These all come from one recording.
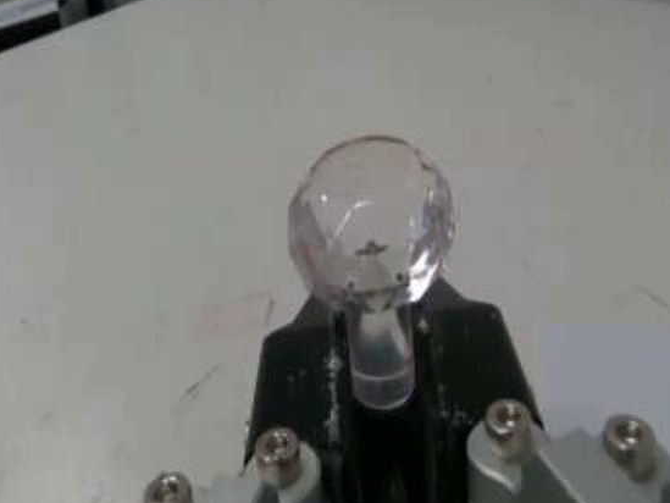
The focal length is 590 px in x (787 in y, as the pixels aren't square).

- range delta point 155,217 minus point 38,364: 6.1 centimetres
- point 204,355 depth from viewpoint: 21.7 centimetres
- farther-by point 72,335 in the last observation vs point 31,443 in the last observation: 3.3 centimetres
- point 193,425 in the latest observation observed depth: 19.6 centimetres
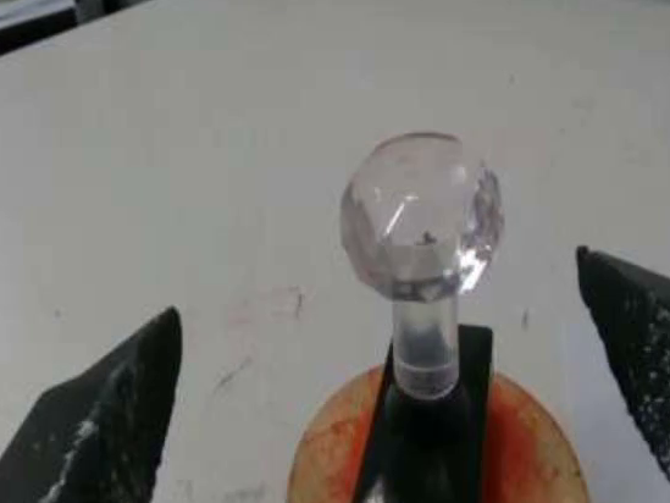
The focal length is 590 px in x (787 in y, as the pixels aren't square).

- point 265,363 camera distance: 20.4 centimetres
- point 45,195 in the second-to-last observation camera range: 30.0 centimetres
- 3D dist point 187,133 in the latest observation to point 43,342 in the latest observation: 13.1 centimetres
